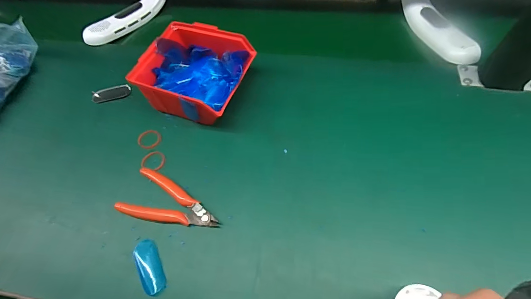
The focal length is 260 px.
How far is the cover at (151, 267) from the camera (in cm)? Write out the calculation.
Endpoints: (141, 240), (157, 294)
True size: about 6.1 cm
Apparent size = sqrt((157 - 141)^2 + (294 - 240)^2) = 56 px
Depth = focal length * true size / apparent size = 260 * 6.1 / 56 = 28.3 cm
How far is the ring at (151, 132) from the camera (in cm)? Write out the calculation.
Endpoints: (137, 139), (161, 139)
True size: about 3.4 cm
Apparent size = 161 - 137 = 24 px
Depth = focal length * true size / apparent size = 260 * 3.4 / 24 = 36.8 cm
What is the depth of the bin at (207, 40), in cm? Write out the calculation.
Endpoints: (213, 25), (164, 112)
True size: about 14.2 cm
Apparent size = sqrt((213 - 164)^2 + (112 - 25)^2) = 100 px
Depth = focal length * true size / apparent size = 260 * 14.2 / 100 = 36.9 cm
